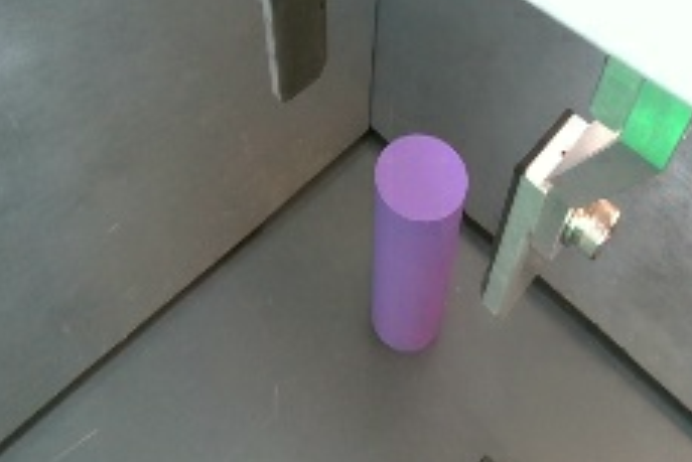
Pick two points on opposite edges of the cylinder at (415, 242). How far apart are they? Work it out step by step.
Actual size: about 4.5 cm
Edges: (377, 241), (458, 244)
Apparent size = sqrt((458 - 377)^2 + (244 - 241)^2) = 81 px
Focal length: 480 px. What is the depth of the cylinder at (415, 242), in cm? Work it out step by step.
Depth = focal length * actual size / apparent size = 480 * 4.5 / 81 = 26.7 cm
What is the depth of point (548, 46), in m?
0.336
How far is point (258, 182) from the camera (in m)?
0.358
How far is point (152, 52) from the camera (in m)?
0.316
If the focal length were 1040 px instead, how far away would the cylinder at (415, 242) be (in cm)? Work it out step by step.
Depth = focal length * actual size / apparent size = 1040 * 4.5 / 81 = 57.8 cm
